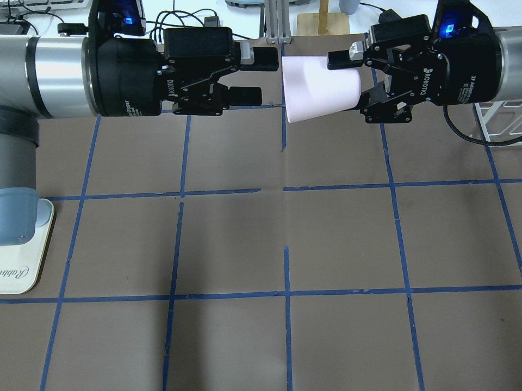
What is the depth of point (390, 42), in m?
0.387
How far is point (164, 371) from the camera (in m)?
0.737
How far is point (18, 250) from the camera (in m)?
0.856
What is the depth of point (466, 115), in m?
0.939
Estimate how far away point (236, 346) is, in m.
0.746
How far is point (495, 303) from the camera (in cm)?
75.5
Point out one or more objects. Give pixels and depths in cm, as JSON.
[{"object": "aluminium frame post", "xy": [277, 12], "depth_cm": 97.2}, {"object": "wooden mug tree stand", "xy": [322, 22], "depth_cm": 114.1}, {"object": "blue cup on desk", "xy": [347, 7], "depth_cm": 117.9}]
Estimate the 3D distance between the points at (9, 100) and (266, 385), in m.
0.623
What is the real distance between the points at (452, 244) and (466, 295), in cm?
10.7
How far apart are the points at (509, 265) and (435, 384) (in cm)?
29.1
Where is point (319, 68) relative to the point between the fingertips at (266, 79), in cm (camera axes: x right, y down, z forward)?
5.9, -1.5, 0.9
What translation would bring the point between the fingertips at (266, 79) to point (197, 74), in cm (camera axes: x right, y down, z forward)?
-6.6, 0.9, -4.5
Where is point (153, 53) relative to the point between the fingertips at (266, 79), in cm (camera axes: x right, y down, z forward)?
-10.3, -0.6, -5.9
